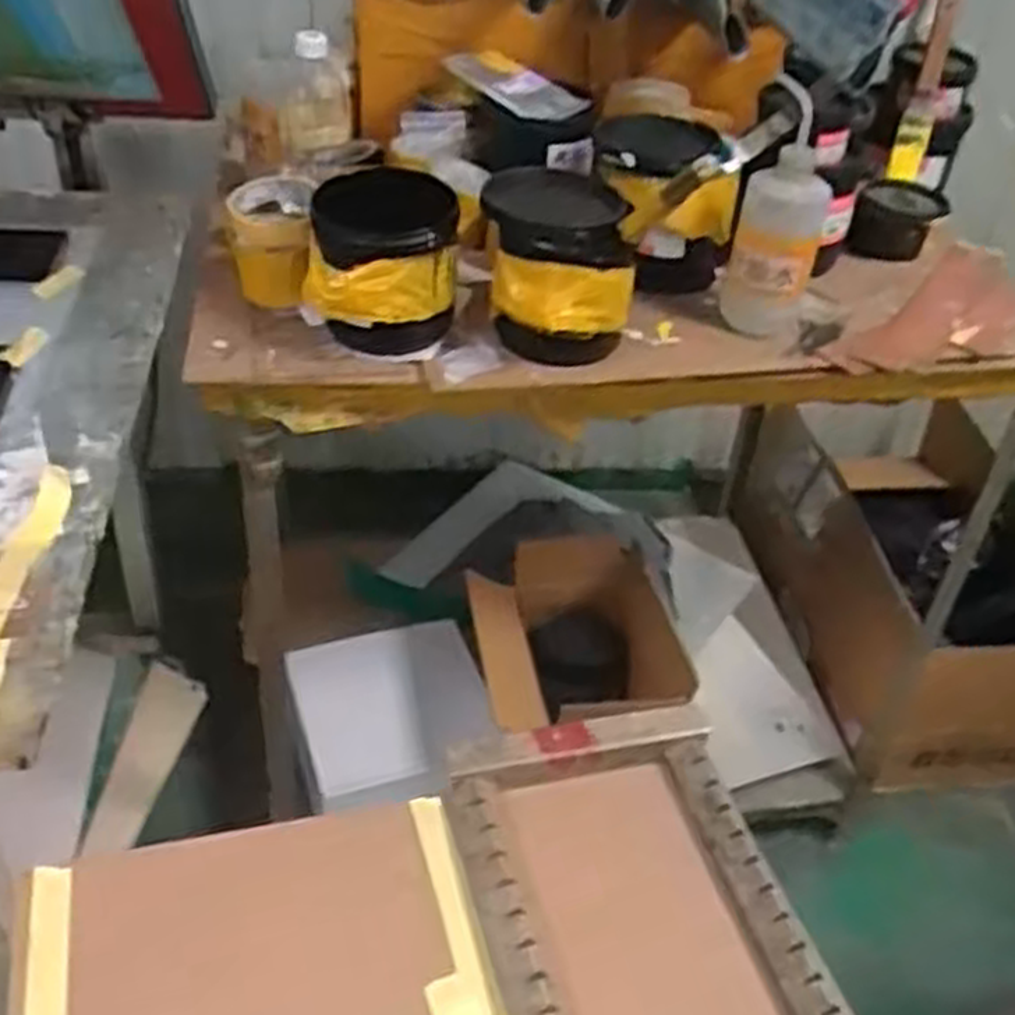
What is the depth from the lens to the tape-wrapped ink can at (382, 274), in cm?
93.8
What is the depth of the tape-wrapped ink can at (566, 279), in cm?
96.0
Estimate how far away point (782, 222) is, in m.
0.952
